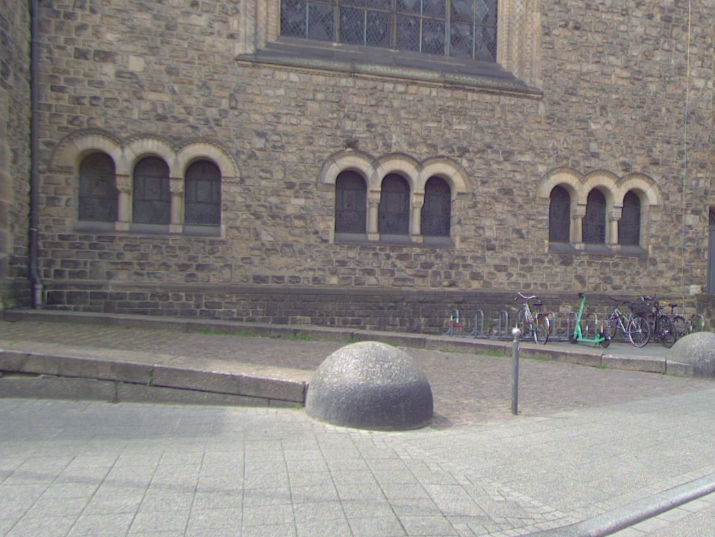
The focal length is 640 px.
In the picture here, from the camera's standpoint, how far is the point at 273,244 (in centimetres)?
1447

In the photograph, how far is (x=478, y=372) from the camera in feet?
30.4

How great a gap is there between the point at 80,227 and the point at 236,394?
8.59 m

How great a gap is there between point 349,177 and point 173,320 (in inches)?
206

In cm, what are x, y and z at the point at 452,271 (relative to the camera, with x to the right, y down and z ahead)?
(226, 7, 1505)

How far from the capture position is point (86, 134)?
45.7 ft

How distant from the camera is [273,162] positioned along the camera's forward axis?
14520mm

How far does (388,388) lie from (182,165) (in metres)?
9.66

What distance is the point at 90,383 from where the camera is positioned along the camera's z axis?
6.88 m

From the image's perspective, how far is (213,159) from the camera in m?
14.4

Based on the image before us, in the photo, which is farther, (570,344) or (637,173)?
(637,173)

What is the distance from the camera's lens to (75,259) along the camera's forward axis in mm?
13812

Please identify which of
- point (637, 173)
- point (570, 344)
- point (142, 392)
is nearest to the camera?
point (142, 392)

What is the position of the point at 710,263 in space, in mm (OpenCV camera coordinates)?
(10254, -155, 17729)

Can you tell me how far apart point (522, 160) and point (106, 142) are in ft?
30.2

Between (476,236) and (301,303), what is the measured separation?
438 centimetres

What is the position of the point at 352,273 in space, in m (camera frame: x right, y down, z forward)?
(-0.08, 0.12, 14.74)

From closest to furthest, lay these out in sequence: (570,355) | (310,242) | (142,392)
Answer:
(142,392)
(570,355)
(310,242)

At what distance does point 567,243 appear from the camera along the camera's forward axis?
51.9ft

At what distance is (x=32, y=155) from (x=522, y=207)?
10548 mm

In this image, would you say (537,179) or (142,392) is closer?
(142,392)

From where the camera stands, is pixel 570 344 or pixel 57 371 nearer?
pixel 57 371

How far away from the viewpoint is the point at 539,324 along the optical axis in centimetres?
1391
